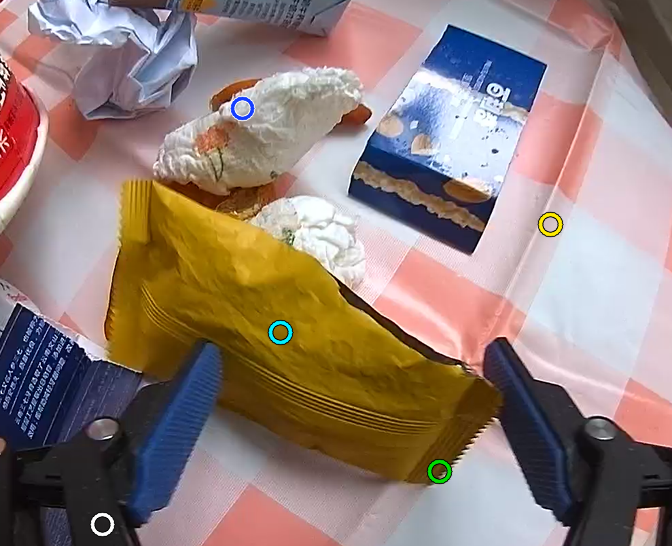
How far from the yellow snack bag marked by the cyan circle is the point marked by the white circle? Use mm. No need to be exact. 69 millimeters.
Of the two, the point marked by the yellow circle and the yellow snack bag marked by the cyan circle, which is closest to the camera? The yellow snack bag marked by the cyan circle.
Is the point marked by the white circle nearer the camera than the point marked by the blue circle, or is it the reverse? The point marked by the white circle.
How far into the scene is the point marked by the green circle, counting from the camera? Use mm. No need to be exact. 128 millimeters.
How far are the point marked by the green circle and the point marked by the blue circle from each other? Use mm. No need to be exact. 146 millimeters.
